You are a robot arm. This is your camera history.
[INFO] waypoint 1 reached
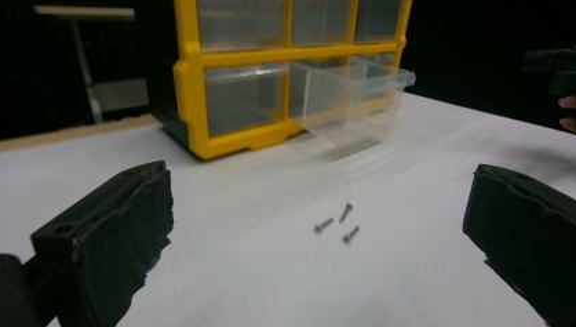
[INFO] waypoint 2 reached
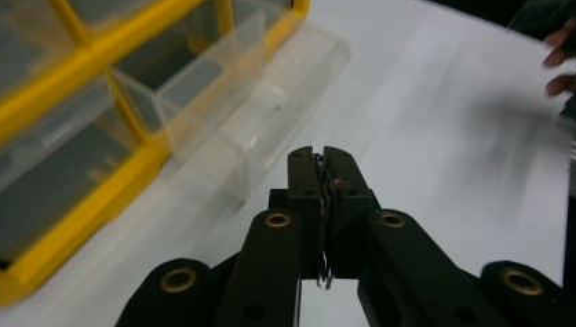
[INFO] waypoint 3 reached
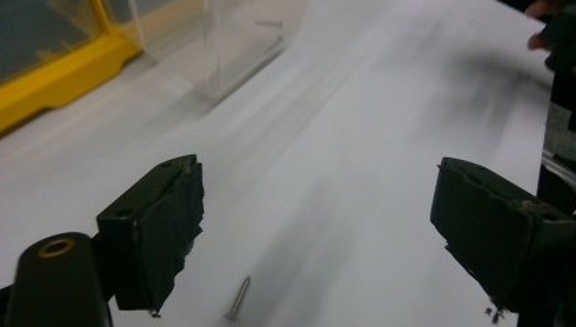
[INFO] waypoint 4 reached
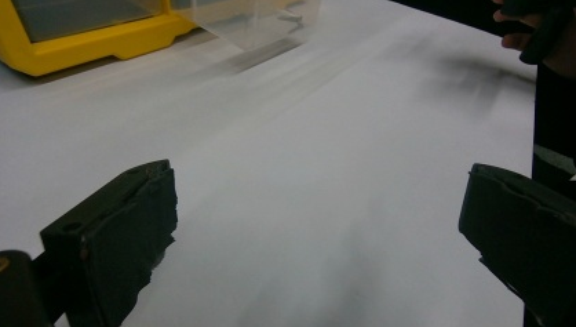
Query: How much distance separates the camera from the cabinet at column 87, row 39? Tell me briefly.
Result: 0.229 m.
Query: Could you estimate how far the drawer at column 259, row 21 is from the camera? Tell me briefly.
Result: It's 0.245 m away.
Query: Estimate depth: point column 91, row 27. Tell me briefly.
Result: It's about 0.238 m away.
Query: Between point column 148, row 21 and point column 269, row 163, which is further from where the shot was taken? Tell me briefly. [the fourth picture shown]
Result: Point column 148, row 21 is more distant.
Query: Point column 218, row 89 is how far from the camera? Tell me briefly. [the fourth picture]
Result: Point column 218, row 89 sits about 0.249 m away.
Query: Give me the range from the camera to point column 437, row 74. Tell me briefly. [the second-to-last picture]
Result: Roughly 0.304 m from the viewpoint.
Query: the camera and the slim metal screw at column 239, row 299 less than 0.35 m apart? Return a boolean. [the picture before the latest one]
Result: True
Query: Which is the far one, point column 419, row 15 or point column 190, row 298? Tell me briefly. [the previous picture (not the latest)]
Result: Point column 419, row 15 is more distant.
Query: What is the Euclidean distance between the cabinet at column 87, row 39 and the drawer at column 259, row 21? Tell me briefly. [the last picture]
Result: I'd say 0.135 m.
